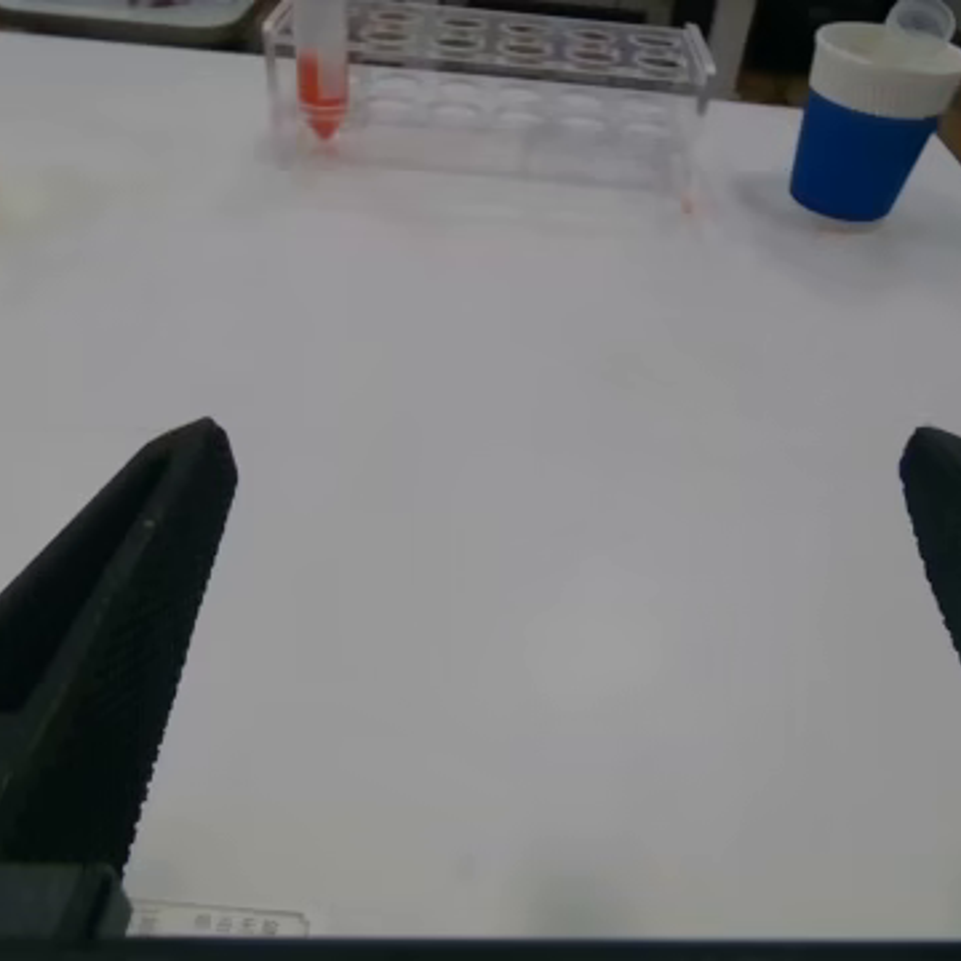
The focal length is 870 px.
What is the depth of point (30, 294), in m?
0.385
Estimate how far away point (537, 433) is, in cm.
34.3
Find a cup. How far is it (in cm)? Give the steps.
Pixel: (879, 97)
Edges: (807, 106), (925, 141)
Size in the image = √((925 − 807)² + (141 − 106)²) = 123 px
Physical size ≈ 6.3 cm
Distance = focal length × physical size ÷ size in the image = 870 × 6.3 ÷ 123 = 44.6 cm
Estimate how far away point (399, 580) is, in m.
0.285
